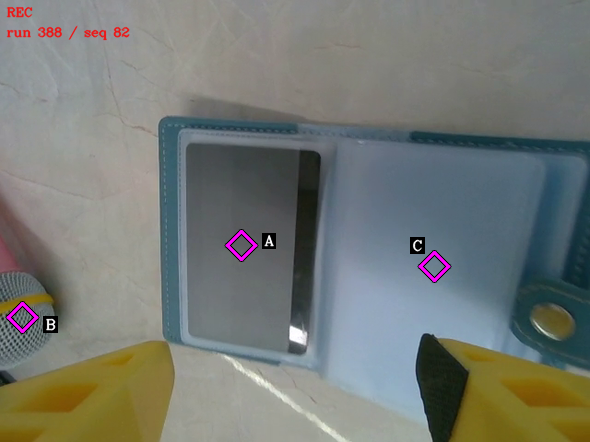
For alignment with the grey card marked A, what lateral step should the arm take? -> To line the gripper up with the grey card marked A, it needs to move 2.2 centimeters left.
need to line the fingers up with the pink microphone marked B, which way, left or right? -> Horizontally, the pink microphone marked B is offset from the gripper to the left.
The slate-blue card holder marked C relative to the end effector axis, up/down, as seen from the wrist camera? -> The up/down offset of the slate-blue card holder marked C from the tool axis, in the tool frame, is 0.6 centimeters up.
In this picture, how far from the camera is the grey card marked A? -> The distance from the camera to the grey card marked A is 14.9 centimeters.
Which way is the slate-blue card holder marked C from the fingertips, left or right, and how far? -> The lateral move that lines the hand up with the slate-blue card holder marked C is 4.6 centimeters right.
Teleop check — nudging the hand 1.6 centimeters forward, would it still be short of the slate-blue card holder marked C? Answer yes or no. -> Yes.
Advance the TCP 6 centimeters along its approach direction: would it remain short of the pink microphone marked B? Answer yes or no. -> Yes.
